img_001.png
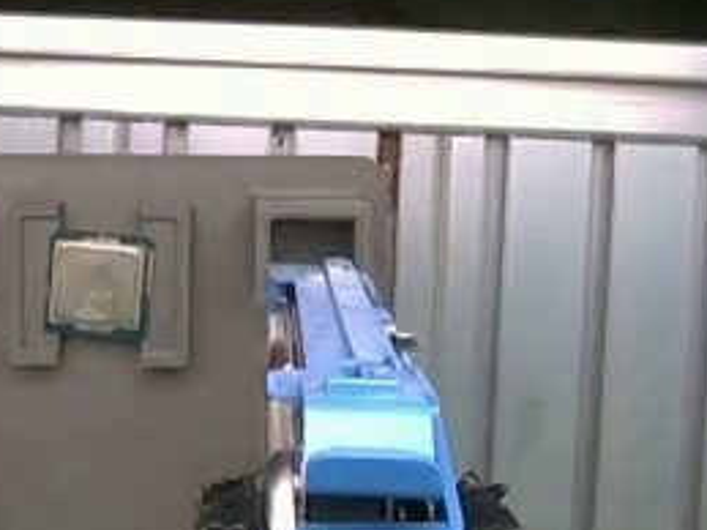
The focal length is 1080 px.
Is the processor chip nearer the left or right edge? Left
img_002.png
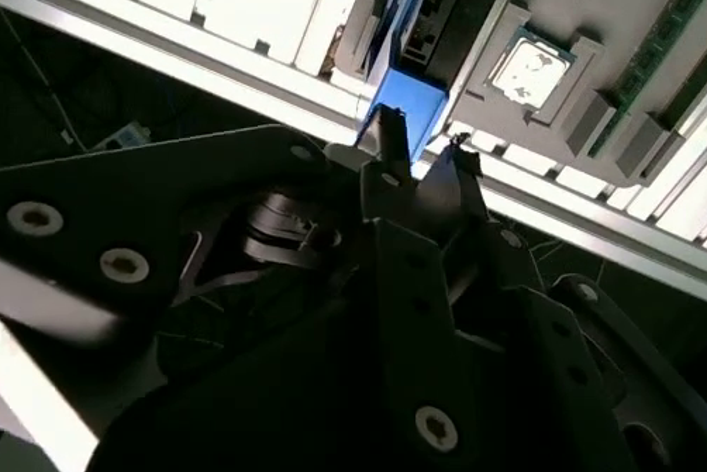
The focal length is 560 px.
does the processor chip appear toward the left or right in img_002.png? Right
